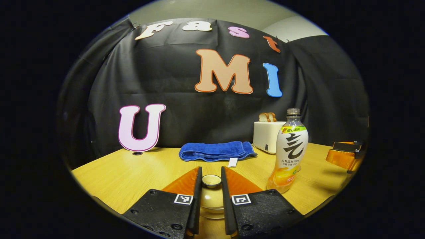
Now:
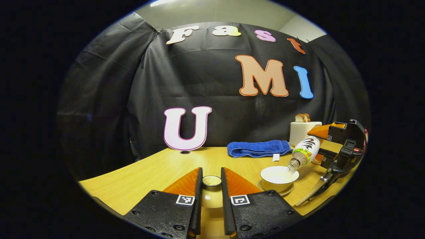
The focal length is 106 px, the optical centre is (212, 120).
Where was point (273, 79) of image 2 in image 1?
[236, 75]
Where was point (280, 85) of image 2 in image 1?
[244, 81]
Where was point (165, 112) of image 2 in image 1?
[120, 110]
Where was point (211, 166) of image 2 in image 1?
[155, 170]
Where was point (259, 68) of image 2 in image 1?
[221, 63]
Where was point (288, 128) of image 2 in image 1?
[251, 128]
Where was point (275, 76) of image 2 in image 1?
[239, 71]
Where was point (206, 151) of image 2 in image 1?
[159, 152]
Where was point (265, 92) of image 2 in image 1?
[224, 88]
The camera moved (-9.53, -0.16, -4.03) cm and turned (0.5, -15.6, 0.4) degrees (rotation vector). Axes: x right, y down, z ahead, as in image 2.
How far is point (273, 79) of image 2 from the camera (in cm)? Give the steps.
Match in image 1: (236, 75)
Lens distortion: too large to triangulate
Estimated depth ≈ 51.4 cm
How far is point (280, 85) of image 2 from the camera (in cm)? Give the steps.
Match in image 1: (244, 81)
Lens distortion: too large to triangulate
Estimated depth ≈ 51.4 cm
